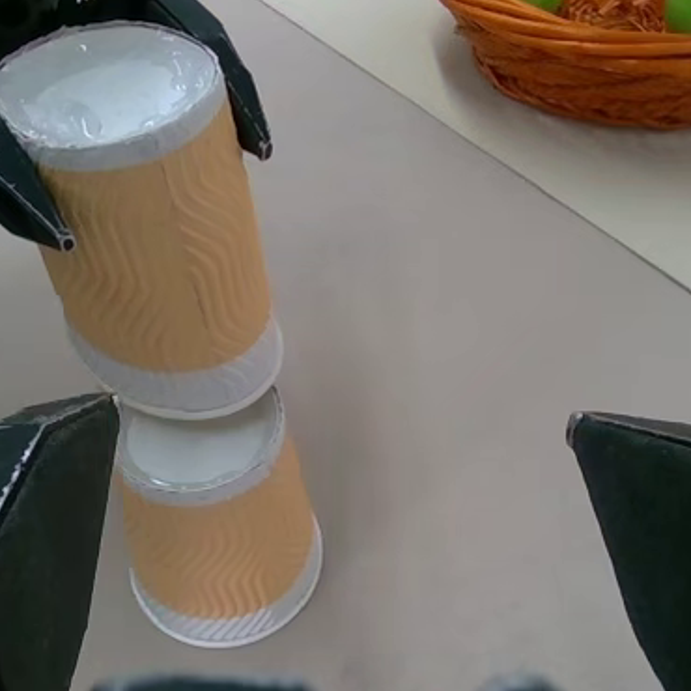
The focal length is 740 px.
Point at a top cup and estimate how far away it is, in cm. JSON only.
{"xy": [154, 217], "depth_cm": 15.9}
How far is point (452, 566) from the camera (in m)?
0.27
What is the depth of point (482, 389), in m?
0.32
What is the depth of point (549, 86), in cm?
43.6
